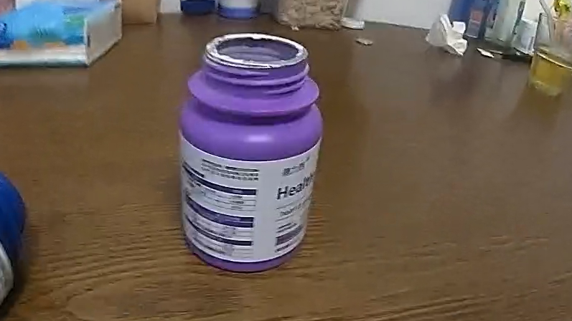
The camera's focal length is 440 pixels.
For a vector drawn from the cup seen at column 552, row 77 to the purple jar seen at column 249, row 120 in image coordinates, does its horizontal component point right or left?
Left
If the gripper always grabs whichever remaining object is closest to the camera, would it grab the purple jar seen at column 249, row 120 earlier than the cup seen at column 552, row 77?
Yes
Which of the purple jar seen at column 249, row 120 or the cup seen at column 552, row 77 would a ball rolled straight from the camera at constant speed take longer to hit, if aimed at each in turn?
The cup
